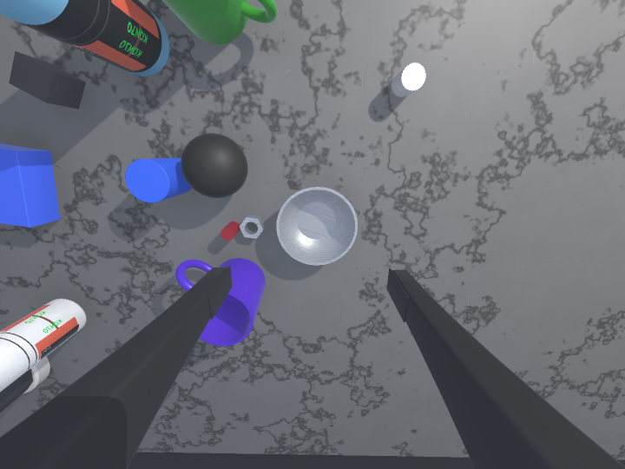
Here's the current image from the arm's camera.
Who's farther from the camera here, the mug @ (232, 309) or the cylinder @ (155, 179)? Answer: the mug
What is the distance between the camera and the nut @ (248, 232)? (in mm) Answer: approx. 324mm
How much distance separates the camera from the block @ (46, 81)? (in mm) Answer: approx. 246mm
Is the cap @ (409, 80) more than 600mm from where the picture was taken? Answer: no
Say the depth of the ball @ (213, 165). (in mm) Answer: approx. 245mm
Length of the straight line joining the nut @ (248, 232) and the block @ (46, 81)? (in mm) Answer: approx. 238mm
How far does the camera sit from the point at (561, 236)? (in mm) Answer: approx. 344mm
